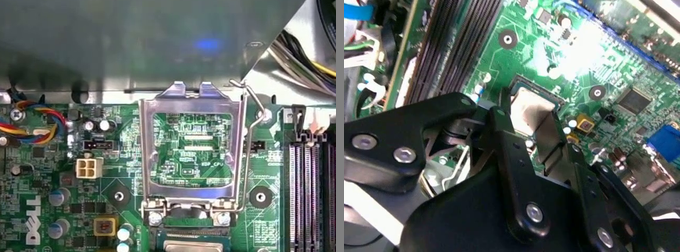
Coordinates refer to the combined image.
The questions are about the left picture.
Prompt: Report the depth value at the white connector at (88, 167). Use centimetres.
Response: 15.5 centimetres

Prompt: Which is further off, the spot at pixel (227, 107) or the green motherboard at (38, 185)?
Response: The green motherboard at (38, 185)

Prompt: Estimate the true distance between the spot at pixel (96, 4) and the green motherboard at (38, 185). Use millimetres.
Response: 122 millimetres

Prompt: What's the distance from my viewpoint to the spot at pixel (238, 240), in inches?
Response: 6.2 inches

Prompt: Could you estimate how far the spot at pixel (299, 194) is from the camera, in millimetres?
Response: 158 millimetres

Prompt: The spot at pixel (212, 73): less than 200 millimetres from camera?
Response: Yes

